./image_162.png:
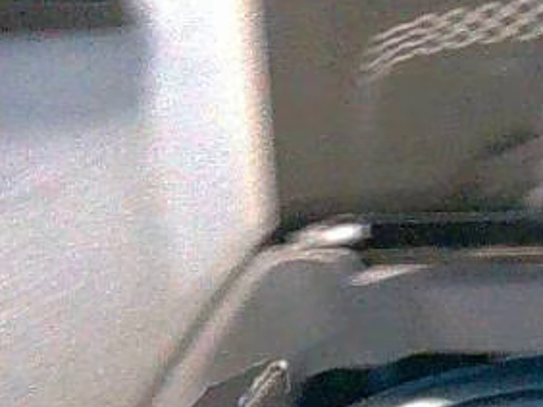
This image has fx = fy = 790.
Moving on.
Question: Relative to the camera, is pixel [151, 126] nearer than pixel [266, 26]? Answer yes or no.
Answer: no

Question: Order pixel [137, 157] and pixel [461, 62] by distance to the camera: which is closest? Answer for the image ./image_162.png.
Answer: pixel [461, 62]

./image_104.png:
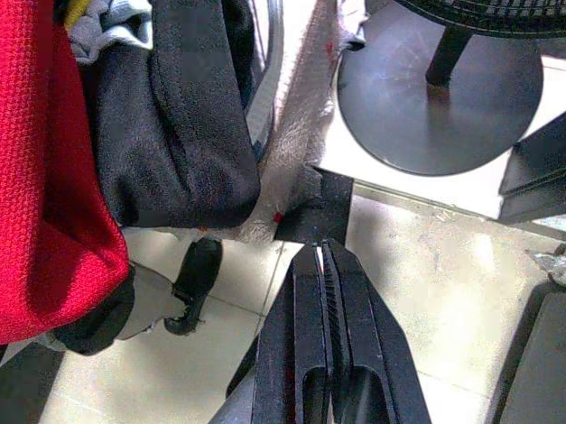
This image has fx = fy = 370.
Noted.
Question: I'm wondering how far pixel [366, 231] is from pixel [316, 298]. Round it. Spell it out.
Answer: sixty centimetres

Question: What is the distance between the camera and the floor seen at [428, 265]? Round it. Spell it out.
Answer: sixty-six centimetres

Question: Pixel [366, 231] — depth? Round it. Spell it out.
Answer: sixty-seven centimetres

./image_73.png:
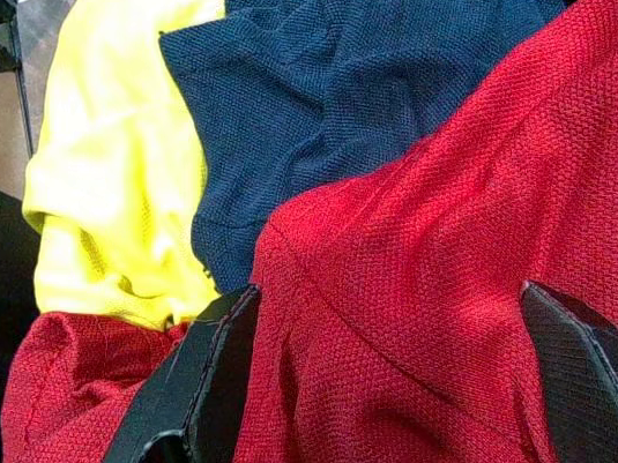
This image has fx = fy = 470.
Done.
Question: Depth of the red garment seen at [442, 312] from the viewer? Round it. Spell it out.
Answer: eleven centimetres

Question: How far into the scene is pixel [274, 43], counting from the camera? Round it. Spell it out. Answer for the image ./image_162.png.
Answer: fifty-nine centimetres

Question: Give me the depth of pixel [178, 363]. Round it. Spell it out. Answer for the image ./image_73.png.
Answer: eight centimetres

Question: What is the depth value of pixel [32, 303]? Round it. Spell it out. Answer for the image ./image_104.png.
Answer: eleven centimetres

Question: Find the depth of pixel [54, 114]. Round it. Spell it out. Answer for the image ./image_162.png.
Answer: sixty centimetres

